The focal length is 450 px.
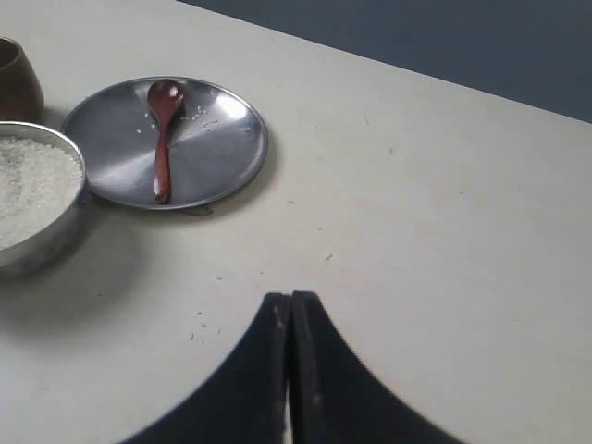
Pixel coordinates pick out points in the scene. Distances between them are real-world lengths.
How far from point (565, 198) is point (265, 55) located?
0.40 meters

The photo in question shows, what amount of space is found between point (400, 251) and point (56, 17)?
1.794 ft

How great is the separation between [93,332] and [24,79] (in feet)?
0.82

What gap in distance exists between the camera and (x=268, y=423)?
0.208ft

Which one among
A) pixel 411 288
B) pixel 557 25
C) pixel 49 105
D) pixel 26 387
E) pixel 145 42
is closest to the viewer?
pixel 26 387

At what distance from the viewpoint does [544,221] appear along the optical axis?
1.503 ft

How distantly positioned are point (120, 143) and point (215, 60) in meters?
0.19

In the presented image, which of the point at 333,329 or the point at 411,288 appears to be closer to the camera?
the point at 333,329

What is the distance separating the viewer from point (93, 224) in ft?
1.29

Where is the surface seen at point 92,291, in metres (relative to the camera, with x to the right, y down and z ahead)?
(-0.154, 0.068, 0.352)

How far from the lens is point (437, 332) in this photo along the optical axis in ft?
1.18

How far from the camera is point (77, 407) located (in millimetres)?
297

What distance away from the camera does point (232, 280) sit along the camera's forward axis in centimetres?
37.2

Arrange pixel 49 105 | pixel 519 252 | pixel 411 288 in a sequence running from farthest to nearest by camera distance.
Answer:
pixel 49 105 > pixel 519 252 > pixel 411 288

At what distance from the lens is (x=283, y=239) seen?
0.41 meters

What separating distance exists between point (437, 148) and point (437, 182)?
0.06 metres

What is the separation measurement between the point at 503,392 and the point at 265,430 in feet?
1.09

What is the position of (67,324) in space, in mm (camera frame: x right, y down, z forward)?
(-165, 88, 333)

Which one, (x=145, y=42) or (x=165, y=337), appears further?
(x=145, y=42)

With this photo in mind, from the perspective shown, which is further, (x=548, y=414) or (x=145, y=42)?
(x=145, y=42)

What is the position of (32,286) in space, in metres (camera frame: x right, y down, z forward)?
(-0.199, 0.064, 0.350)

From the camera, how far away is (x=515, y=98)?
0.61 metres

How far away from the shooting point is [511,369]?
34.7 centimetres
